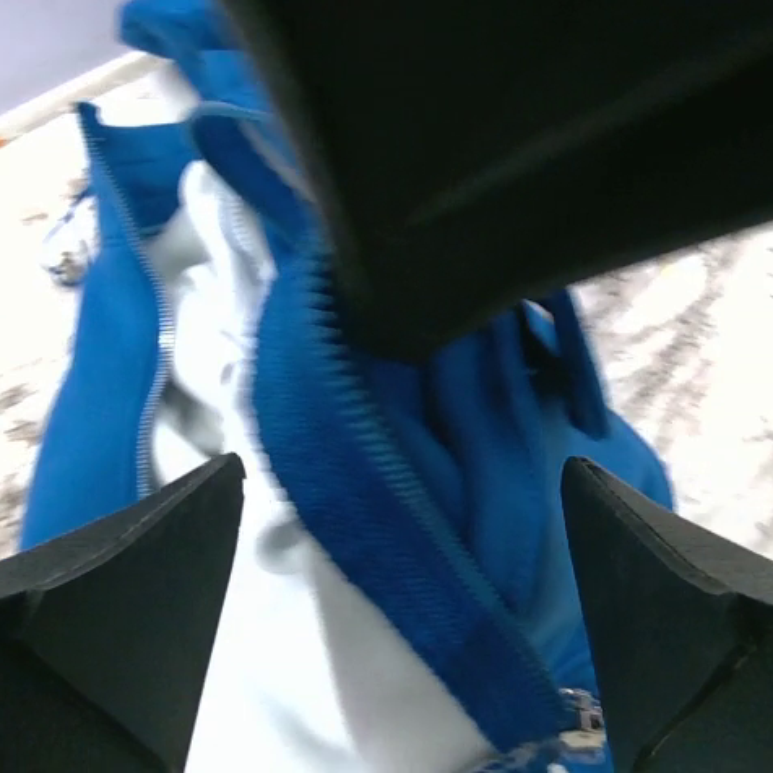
Q1. Gripper needs to go left or right to reach the zipper teeth near (168, 330)? Format: JSON
A1. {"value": "left"}

Q2. What is the depth gap between the gripper fingertips and the zipper teeth near (168, 330), along the approach direction only? Use mm. Format: JSON
A2. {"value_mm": 150}

